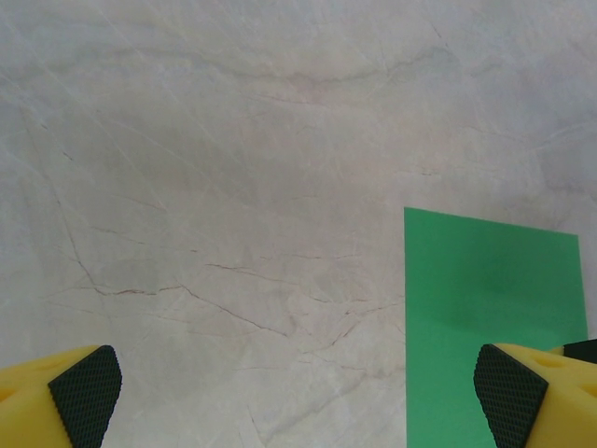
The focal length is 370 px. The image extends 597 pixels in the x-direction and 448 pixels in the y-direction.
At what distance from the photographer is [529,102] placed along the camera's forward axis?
0.311m

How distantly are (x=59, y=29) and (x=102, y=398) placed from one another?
6.51 inches

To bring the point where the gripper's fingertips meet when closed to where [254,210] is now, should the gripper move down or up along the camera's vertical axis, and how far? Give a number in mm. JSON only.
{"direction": "up", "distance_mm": 43}

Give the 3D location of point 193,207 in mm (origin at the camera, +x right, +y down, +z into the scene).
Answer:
(-49, -9, 180)

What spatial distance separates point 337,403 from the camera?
0.196 m

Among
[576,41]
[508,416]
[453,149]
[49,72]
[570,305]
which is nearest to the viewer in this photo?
[508,416]

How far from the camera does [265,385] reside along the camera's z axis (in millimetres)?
181

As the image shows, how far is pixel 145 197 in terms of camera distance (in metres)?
0.171

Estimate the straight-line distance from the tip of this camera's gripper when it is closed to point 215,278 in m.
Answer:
0.095

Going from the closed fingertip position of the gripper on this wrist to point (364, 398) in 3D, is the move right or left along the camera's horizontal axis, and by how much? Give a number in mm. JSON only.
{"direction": "right", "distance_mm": 39}

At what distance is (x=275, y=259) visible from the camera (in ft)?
0.636

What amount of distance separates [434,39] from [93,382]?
298mm

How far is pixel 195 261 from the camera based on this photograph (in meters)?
0.176

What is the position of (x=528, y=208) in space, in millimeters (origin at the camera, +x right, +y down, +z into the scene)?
(187, -13, 289)

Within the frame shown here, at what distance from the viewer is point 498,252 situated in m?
0.266

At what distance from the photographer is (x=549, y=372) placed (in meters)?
0.072

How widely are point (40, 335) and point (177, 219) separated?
0.238ft

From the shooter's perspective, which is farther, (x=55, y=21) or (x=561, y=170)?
(x=561, y=170)

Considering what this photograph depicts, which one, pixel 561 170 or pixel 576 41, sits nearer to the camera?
pixel 561 170

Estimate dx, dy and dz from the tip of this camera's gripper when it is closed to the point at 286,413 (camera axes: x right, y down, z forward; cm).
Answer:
(-0.4, 6.0, 9.1)

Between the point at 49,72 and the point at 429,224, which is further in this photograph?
the point at 429,224

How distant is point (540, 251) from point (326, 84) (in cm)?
21.5

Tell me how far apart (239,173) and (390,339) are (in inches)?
5.12

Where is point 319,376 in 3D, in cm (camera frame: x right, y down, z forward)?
(1.4, 8.0, 19.4)

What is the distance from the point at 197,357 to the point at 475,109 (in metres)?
0.262

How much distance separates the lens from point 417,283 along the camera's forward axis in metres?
0.231

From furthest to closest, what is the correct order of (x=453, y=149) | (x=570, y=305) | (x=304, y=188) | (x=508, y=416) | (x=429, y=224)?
(x=570, y=305) → (x=453, y=149) → (x=429, y=224) → (x=304, y=188) → (x=508, y=416)
